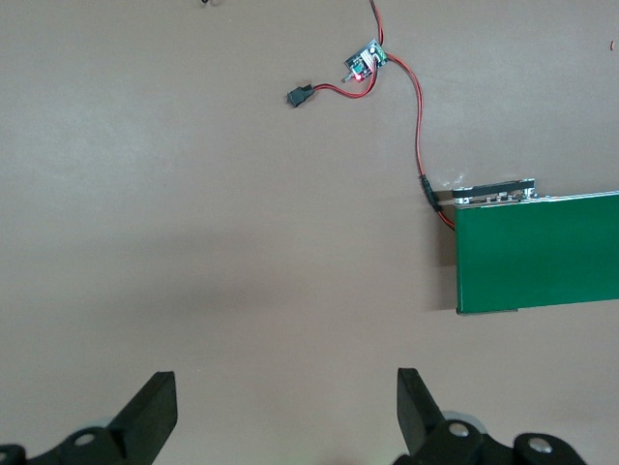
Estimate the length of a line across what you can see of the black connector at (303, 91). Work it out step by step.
Real size: about 3.9 cm
Opposite edges: (288, 102), (312, 86)
Size in the image = sqrt((312 - 288)^2 + (102 - 86)^2) = 29 px
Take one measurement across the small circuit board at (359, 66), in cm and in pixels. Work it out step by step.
Real size: about 6.7 cm
Opposite edges: (342, 79), (382, 49)
Size in the image = sqrt((382 - 342)^2 + (79 - 49)^2) = 50 px
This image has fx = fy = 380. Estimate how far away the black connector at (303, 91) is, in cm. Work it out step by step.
Depth = focal length * real size / size in the image = 380 * 3.9 / 29 = 51.1 cm
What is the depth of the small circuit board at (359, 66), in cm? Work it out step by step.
Depth = focal length * real size / size in the image = 380 * 6.7 / 50 = 50.9 cm
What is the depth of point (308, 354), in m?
0.62
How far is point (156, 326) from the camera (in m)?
0.61
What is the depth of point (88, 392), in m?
0.64
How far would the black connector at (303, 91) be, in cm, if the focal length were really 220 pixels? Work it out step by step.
Depth = focal length * real size / size in the image = 220 * 3.9 / 29 = 29.6 cm
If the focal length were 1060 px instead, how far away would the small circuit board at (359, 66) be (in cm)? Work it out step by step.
Depth = focal length * real size / size in the image = 1060 * 6.7 / 50 = 142.0 cm
